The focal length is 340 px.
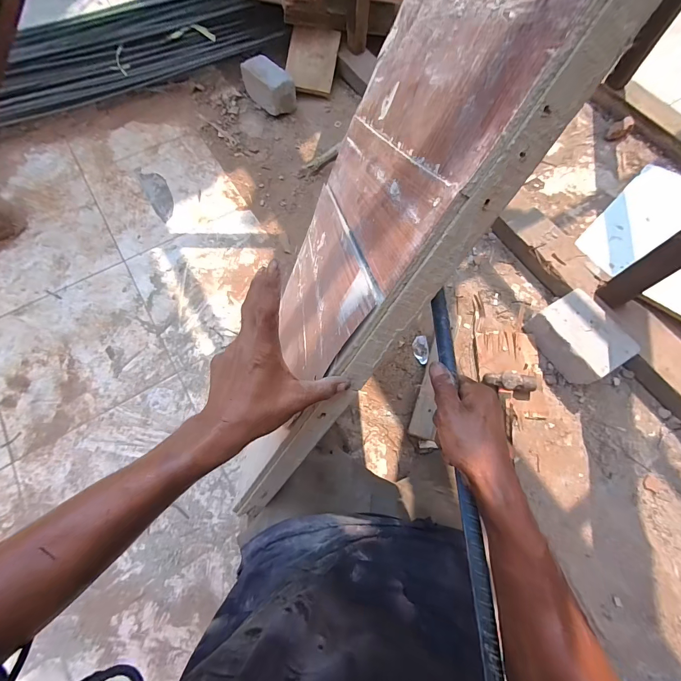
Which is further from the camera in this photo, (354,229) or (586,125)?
(586,125)

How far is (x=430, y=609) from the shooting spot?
1.463ft

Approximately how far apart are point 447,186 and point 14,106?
62.25 inches

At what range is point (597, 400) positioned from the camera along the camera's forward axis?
0.83 metres

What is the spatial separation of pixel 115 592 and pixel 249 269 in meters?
0.78

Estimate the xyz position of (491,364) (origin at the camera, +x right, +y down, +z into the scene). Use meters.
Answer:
(0.372, 0.059, 0.836)

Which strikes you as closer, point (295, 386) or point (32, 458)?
point (295, 386)

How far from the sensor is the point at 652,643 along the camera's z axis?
2.104ft

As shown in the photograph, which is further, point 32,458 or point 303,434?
point 32,458

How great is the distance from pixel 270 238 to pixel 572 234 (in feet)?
2.94

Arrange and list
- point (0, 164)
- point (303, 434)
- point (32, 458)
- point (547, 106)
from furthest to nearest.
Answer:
point (0, 164), point (32, 458), point (303, 434), point (547, 106)

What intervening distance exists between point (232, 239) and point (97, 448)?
0.64m

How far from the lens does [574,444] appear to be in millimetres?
779

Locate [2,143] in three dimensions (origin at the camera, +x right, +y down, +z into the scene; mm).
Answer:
(-1144, -665, 1148)

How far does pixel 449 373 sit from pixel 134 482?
12.65 inches

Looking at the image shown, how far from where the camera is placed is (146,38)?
1317 millimetres

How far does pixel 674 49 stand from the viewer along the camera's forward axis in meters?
1.20

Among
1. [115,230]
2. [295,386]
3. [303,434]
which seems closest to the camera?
[295,386]

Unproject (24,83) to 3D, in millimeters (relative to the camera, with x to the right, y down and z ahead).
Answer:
(-1075, -872, 1153)

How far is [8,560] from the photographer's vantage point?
0.796 feet

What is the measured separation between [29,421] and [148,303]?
37.2cm

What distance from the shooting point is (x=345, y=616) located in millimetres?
387

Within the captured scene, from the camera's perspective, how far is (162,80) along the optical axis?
1245mm
